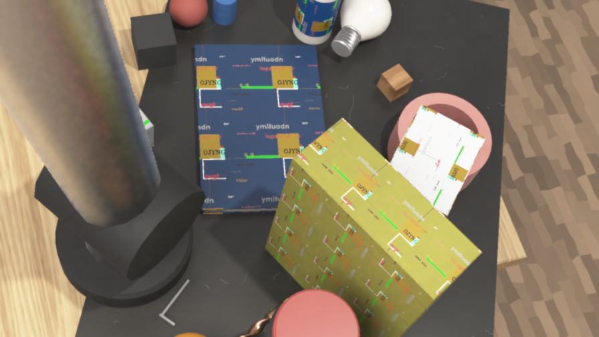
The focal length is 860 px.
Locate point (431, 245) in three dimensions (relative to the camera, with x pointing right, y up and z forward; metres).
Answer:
(0.104, -0.060, 0.682)

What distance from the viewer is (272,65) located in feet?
3.172

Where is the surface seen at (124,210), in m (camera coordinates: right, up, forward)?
(-0.137, -0.033, 0.678)

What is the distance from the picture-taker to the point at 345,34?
96.4 cm

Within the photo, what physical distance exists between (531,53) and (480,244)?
1124 millimetres

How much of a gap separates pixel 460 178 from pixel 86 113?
1.258 feet

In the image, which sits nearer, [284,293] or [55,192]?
[55,192]

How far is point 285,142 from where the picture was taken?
0.927m

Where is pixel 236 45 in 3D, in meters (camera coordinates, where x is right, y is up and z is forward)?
(-0.070, 0.139, 0.972)

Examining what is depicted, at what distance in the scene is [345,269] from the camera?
759 millimetres

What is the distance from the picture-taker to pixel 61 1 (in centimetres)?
39.5

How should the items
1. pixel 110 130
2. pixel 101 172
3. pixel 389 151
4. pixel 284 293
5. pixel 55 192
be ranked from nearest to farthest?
1. pixel 110 130
2. pixel 101 172
3. pixel 55 192
4. pixel 284 293
5. pixel 389 151

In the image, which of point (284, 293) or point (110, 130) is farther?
point (284, 293)

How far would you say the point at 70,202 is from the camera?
0.703 m

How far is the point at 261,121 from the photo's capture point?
0.934 m

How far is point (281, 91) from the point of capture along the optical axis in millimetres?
953

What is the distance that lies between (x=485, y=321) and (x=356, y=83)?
0.301m

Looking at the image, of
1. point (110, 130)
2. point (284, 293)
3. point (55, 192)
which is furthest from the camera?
point (284, 293)

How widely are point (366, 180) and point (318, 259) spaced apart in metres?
0.123

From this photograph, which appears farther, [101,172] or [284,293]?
[284,293]

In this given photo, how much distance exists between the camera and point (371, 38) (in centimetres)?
99.3

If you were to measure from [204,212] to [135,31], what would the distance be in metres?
0.211

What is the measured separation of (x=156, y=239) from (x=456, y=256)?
0.249m
